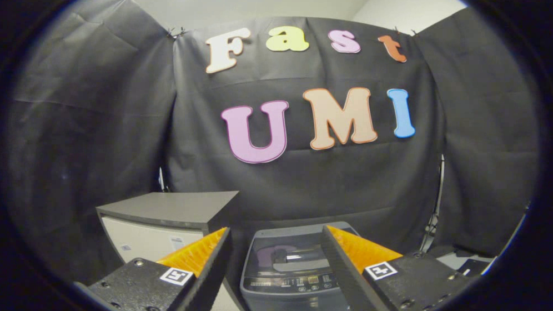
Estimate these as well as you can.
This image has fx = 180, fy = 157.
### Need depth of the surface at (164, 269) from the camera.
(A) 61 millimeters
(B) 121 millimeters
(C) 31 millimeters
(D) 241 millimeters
(A)

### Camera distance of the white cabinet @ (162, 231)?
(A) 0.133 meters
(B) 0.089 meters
(A)

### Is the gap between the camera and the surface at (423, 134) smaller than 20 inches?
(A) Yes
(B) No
(A)

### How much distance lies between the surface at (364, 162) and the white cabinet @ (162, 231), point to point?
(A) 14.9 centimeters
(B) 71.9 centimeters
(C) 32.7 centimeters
(C)

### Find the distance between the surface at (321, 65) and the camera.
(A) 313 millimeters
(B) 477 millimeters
(A)

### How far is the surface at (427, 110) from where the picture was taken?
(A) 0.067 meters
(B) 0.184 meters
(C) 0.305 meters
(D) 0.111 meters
(C)

